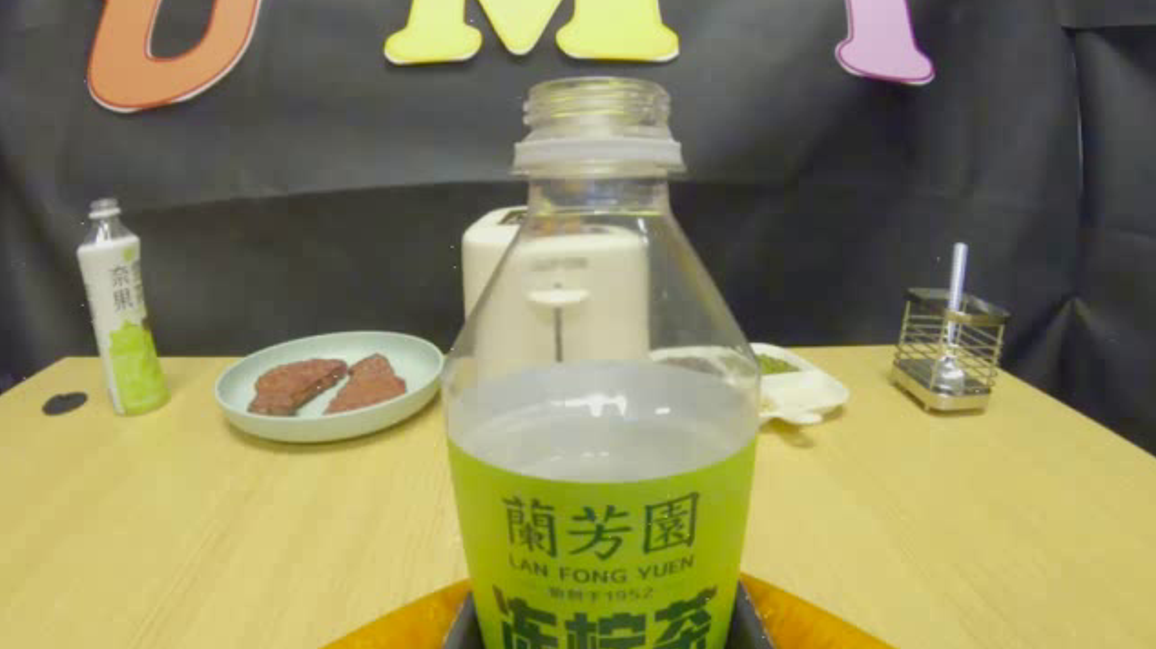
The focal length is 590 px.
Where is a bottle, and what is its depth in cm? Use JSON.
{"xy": [600, 374], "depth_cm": 9.3}
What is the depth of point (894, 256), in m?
0.690
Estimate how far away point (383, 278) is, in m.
0.631
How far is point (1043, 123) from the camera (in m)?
0.642
